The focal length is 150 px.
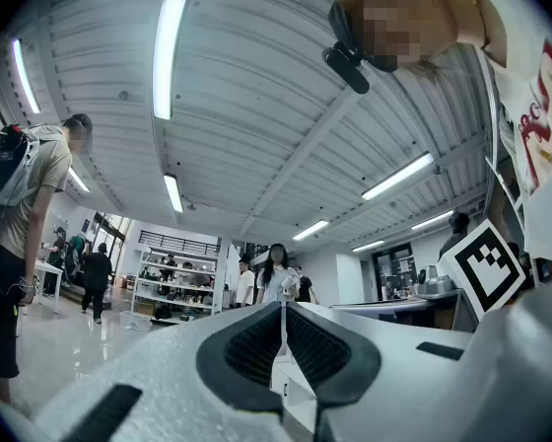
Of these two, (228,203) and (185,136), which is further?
(228,203)

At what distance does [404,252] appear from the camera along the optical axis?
4.686 meters

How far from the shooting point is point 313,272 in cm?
548.5

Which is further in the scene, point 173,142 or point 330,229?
point 330,229

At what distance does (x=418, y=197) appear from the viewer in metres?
2.728

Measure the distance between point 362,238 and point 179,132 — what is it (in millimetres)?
5850

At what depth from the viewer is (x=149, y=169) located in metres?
2.289

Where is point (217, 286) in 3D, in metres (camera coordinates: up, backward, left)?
(-1.744, -3.642, 1.588)

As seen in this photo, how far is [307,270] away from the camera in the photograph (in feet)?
18.944

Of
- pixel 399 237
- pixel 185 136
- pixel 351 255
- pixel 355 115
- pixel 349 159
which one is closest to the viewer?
pixel 355 115

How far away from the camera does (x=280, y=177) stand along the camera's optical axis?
2.410 meters

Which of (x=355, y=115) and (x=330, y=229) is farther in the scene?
(x=330, y=229)

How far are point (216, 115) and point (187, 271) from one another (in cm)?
356.7

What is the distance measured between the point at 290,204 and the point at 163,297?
4009 mm

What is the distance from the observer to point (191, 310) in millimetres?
3684

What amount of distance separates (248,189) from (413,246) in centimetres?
627.6

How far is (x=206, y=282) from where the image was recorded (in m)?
3.877

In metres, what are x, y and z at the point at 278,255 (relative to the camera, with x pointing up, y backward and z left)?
(-0.406, -1.737, -0.028)

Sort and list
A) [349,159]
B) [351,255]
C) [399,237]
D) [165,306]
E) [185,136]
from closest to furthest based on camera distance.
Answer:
[185,136] < [349,159] < [165,306] < [399,237] < [351,255]

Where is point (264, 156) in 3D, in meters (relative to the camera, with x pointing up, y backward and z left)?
(1.003, -2.219, 0.179)

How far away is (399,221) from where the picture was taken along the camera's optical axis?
380.8 centimetres

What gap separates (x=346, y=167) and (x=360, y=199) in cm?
114.3

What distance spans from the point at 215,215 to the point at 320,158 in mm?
3098
